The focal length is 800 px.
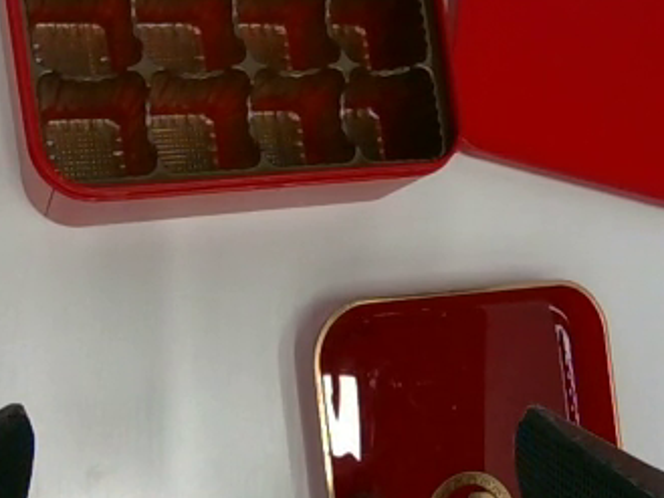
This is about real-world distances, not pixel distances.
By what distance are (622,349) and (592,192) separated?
9.0cm

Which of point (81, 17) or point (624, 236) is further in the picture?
point (624, 236)

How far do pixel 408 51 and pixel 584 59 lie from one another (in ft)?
0.460

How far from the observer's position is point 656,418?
451mm

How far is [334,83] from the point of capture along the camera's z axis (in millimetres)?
361

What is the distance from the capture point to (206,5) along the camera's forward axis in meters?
0.357

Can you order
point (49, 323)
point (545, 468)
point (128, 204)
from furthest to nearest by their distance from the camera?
point (49, 323) > point (128, 204) > point (545, 468)

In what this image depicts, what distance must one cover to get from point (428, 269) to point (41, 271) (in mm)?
188

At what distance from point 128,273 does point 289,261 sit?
0.076 metres

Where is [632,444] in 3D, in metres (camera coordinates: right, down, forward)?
(0.168, 0.110, 0.441)

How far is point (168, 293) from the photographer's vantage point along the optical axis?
0.351 meters

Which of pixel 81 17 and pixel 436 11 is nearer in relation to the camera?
pixel 81 17

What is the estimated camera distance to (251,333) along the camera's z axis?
0.363 metres

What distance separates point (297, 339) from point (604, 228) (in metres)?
0.196

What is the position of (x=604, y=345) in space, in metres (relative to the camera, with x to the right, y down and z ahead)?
(0.143, 0.051, 0.420)

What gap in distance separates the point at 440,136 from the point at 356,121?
1.63 inches

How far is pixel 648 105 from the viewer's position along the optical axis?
18.87 inches

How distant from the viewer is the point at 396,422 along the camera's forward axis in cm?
38.3

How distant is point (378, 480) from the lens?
1.227ft

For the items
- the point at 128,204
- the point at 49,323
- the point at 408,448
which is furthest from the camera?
the point at 408,448

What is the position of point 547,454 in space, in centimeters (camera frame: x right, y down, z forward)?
(3.6, 3.5, 13.2)

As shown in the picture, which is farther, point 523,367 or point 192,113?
point 523,367

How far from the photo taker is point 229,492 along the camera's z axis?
0.347 metres
